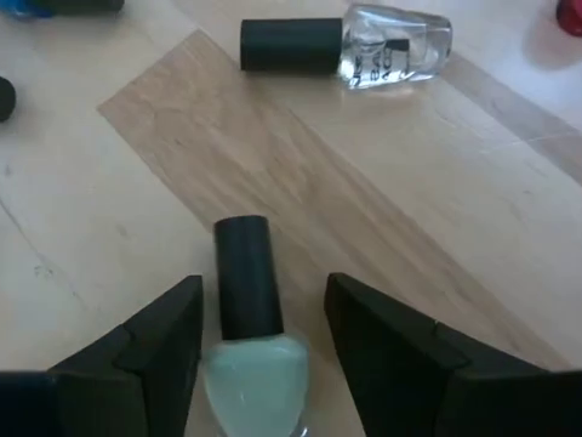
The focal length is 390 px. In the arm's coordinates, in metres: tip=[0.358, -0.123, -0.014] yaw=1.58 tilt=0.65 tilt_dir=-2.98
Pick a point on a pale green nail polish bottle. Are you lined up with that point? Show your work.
Pale green nail polish bottle: at (254, 352)
Where the gripper would land if it went straight down: (270, 290)
Error right in the image ≈ -0.004 m
Error up in the image ≈ -0.016 m
Image right, in the arm's axes = (cos(yaw), sin(yaw)) = (cos(1.58), sin(1.58)) = (-0.009, 1.000)
Image up, in the arm's axes = (-sin(yaw), cos(yaw)) = (-1.000, -0.009)
Move = error right × image right + error up × image up = -0.004 × (-0.009, 1.000) + (-0.016) × (-1.000, -0.009) = (0.016, -0.004) m
Target = tip + move = (0.358, -0.123) + (0.016, -0.004) = (0.374, -0.127) m
Distance to move = √(0.016² + (-0.004)²) = 0.016 m
Lined up (within 0.02 m)? 0.016 < 0.02, so yes
